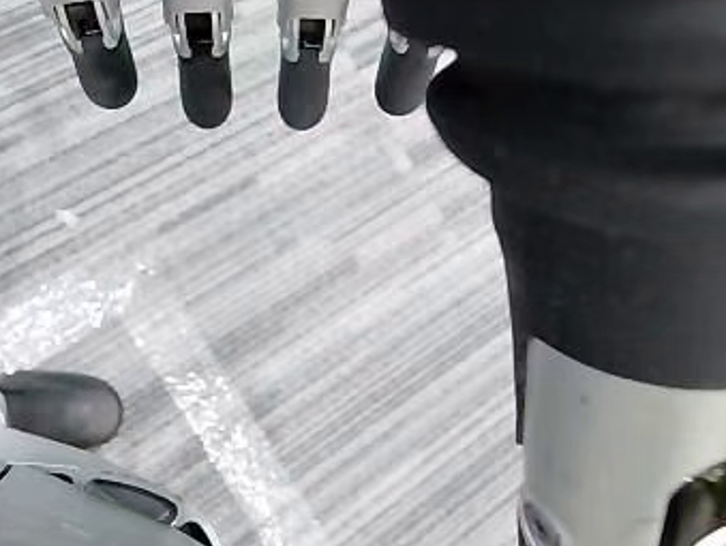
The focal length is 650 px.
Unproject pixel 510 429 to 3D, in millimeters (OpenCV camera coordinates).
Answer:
(143, 155, 669)

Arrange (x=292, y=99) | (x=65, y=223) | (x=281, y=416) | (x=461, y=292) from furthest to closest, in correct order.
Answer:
(x=461, y=292) → (x=281, y=416) → (x=65, y=223) → (x=292, y=99)

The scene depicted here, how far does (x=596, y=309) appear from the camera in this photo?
7.1 centimetres

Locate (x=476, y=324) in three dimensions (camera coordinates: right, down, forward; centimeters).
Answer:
(11.0, 5.1, 66.3)

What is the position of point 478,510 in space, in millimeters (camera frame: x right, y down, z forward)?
(109, 231, 649)

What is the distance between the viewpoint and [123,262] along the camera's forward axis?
532mm

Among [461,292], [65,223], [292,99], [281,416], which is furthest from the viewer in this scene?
[461,292]

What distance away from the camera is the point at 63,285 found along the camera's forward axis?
0.512 metres

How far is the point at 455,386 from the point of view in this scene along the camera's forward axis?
64.8 centimetres

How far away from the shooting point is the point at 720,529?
0.272 feet

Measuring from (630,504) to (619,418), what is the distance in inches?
0.50

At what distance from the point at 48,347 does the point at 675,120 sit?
0.534 metres

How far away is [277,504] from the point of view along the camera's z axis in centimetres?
57.0

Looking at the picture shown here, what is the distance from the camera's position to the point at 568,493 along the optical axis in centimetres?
8.5

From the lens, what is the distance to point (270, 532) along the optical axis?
0.567m

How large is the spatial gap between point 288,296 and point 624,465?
20.36 inches

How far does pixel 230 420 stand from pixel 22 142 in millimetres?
296

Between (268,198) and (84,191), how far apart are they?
162 millimetres

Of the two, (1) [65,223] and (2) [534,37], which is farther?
(1) [65,223]

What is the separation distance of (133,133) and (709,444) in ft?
1.780

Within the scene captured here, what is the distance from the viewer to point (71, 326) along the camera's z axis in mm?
512

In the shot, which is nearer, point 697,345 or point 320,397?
point 697,345

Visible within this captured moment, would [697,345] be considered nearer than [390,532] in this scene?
Yes
